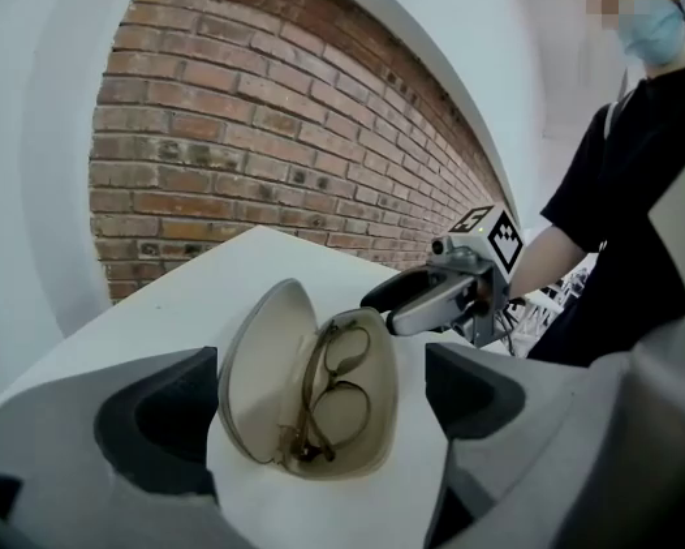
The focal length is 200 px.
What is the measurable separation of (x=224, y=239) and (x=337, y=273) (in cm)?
31.2

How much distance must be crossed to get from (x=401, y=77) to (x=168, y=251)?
88.8cm

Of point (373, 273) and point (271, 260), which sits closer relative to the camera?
point (271, 260)

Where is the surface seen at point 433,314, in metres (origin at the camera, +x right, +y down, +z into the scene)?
(0.081, 0.037, 0.171)

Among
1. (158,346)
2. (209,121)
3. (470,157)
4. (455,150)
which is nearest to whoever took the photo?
(158,346)

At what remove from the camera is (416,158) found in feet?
2.330

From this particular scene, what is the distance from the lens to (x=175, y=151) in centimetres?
28.0

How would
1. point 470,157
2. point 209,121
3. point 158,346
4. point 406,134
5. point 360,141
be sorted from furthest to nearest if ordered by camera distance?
point 470,157 > point 406,134 > point 360,141 > point 209,121 > point 158,346

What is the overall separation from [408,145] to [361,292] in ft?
2.099

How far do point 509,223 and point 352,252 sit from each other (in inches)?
24.08

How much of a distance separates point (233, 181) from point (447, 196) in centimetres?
108.5

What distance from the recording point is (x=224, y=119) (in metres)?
0.304

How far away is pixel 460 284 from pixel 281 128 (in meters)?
0.492

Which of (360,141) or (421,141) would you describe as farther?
(421,141)

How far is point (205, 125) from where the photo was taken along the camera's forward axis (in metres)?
0.289

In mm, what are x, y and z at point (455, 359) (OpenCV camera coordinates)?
(52, 40, 84)

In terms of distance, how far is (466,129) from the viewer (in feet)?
2.703

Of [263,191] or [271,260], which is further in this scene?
[263,191]

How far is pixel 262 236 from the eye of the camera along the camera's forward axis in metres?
0.425

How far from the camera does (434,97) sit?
23.22 inches

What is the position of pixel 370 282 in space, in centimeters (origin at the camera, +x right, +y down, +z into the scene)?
(5.8, 1.7, 41.2)

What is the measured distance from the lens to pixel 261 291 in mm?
261

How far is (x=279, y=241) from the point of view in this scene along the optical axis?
0.435 metres
